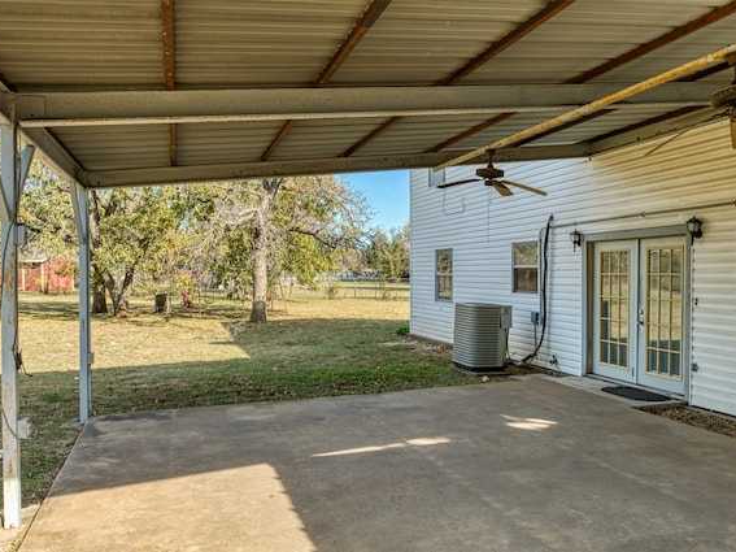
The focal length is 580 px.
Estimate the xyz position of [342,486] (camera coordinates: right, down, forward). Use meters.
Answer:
(-0.18, 1.48, 4.08)

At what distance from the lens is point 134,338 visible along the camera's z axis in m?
13.3

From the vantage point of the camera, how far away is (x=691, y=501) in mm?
3738

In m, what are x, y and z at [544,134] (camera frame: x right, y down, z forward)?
(2.09, -1.68, 6.83)

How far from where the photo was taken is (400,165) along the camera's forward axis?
7.03 m

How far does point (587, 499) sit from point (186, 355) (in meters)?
8.52

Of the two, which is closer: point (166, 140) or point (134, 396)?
point (166, 140)

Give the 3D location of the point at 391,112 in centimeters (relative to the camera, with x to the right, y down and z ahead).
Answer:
(18, -126, 446)

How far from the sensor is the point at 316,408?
21.2ft

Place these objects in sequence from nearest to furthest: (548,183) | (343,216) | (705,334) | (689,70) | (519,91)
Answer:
1. (689,70)
2. (519,91)
3. (705,334)
4. (548,183)
5. (343,216)

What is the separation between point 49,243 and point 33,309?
18.6 feet

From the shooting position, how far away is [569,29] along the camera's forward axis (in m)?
3.62

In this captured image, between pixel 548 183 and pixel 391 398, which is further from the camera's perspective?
pixel 548 183

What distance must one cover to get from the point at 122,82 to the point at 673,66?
4089 mm

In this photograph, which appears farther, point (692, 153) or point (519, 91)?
point (692, 153)

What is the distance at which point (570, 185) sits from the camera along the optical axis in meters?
8.43

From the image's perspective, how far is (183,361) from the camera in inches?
397

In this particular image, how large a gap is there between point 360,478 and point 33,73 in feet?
11.4

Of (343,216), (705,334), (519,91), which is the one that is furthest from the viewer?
(343,216)

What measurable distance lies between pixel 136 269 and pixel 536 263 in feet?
35.4

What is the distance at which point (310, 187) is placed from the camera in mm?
16522

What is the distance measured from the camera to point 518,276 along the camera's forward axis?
971cm

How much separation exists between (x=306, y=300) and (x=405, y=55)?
2232cm
